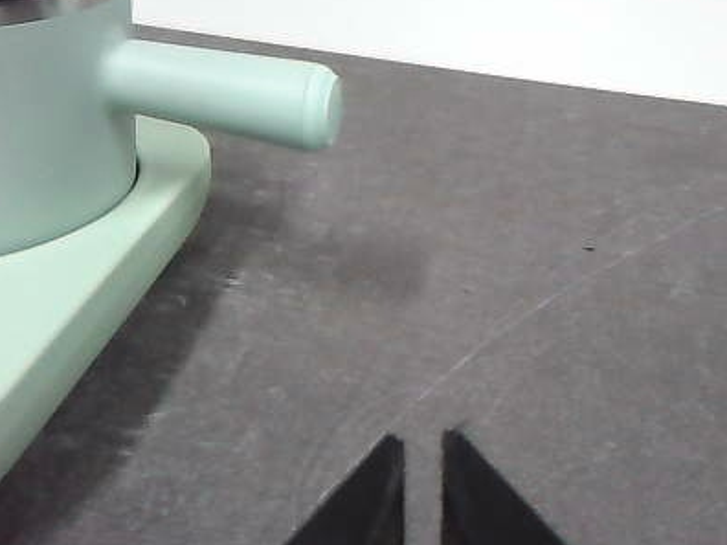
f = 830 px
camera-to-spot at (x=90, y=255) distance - 307 millimeters
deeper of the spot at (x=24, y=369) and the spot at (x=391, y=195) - the spot at (x=391, y=195)
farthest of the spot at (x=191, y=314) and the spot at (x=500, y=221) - the spot at (x=500, y=221)
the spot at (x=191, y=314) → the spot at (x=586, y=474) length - 184 millimeters
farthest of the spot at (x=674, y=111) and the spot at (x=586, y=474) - the spot at (x=674, y=111)
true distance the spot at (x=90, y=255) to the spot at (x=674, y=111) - 536 millimeters
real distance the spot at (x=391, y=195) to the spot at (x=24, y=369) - 281 millimeters
